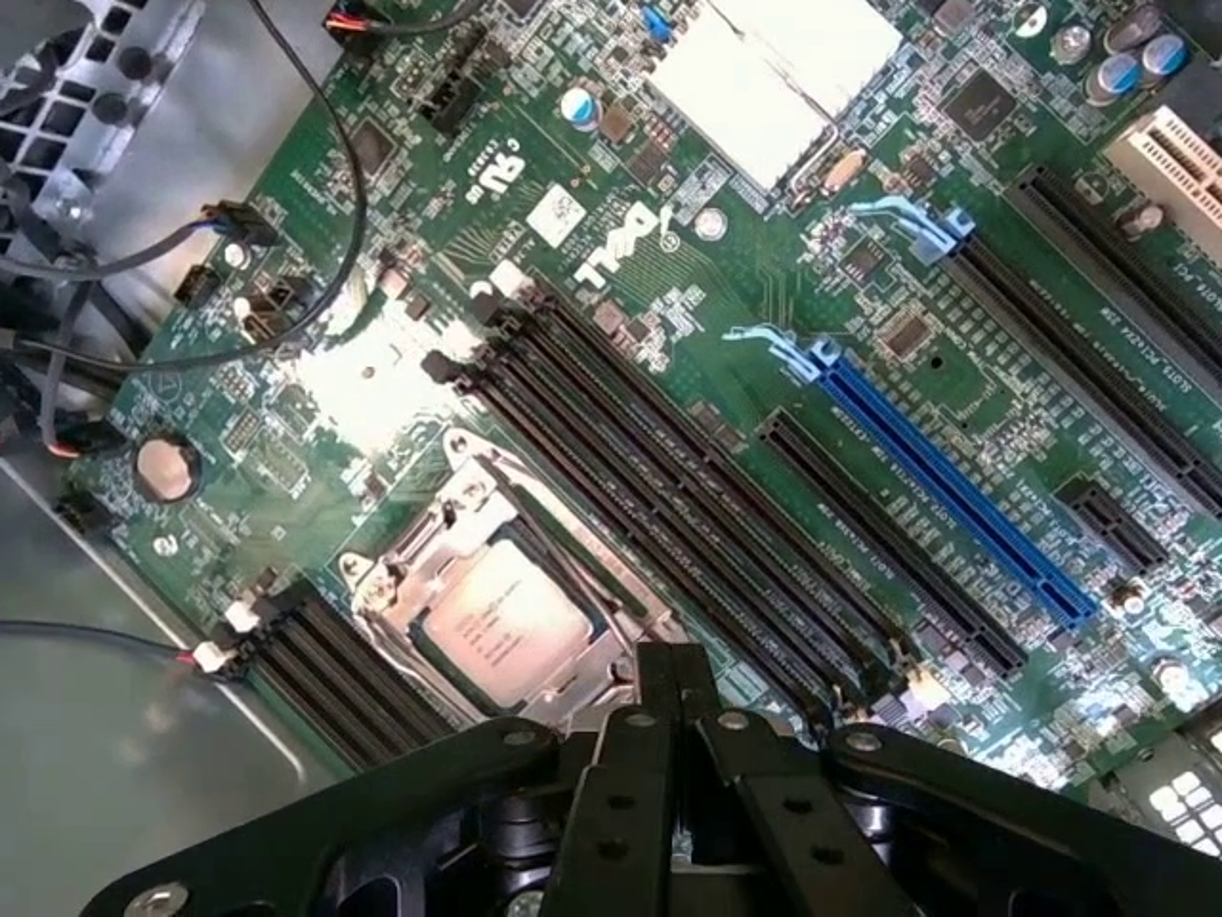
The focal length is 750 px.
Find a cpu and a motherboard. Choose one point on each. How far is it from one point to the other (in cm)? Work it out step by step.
Cpu: at (506, 621), depth ≈ 22.1 cm
Motherboard: at (631, 211), depth ≈ 19.8 cm
Offset across the image ≈ 11.9 cm
Depth offset = 22.1 − 19.8 = 2.3 cm
Distance = √(offset across the image² + depth offset²) = √(11.9² + 2.3²) = 12.1 cm
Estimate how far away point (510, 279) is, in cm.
19.0
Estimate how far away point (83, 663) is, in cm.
22.4
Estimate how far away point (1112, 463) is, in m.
0.18
